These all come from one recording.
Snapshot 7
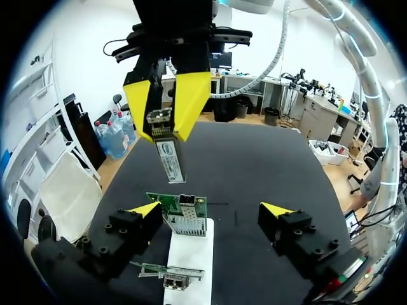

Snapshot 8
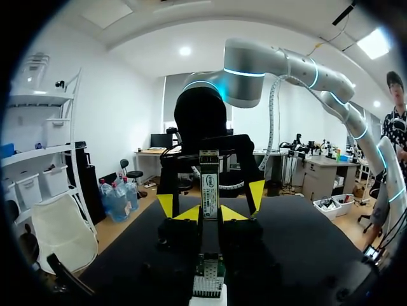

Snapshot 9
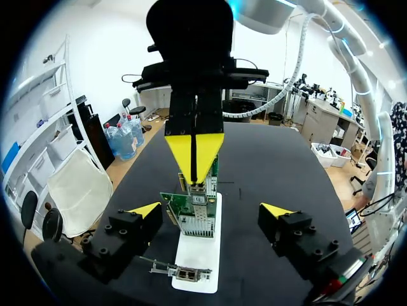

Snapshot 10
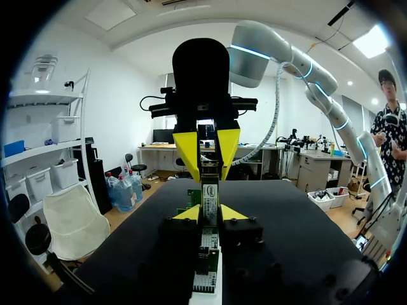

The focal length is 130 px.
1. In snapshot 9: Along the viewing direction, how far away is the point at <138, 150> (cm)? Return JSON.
{"value_cm": 174.8}
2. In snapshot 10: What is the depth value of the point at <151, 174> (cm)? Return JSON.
{"value_cm": 297.9}
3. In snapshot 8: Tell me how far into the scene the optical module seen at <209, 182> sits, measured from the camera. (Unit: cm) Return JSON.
{"value_cm": 10.7}
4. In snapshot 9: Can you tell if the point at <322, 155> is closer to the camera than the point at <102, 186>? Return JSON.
{"value": false}
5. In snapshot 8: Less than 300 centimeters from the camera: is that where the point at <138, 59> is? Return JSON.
{"value": true}
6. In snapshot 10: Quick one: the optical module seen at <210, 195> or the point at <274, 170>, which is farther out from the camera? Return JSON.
{"value": "point at <274, 170>"}
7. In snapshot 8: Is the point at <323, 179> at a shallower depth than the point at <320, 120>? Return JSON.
{"value": true}
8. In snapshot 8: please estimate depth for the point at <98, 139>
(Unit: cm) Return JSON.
{"value_cm": 154.9}
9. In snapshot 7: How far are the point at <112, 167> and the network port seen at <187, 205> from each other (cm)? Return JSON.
{"value_cm": 173.5}
